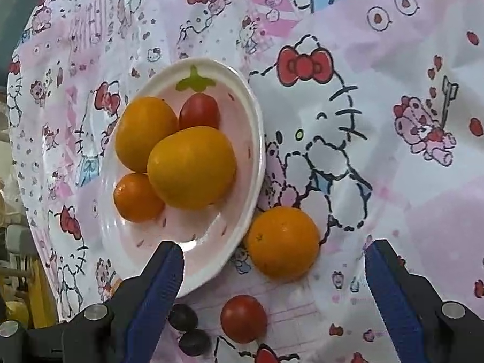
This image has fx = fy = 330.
1. Does the right side of the frame lie nearer to the cloth at x=475, y=74 than the left side does?
yes
2. If the photo were read like a map with north at the top, which of the mandarin at x=283, y=243 or the small red fruit at x=243, y=318 would be further south?
the small red fruit
3. If a gradient fades the image to black at its top edge, which of the small red fruit at x=243, y=318 or the mandarin at x=283, y=243 would be dimmed more?
the mandarin
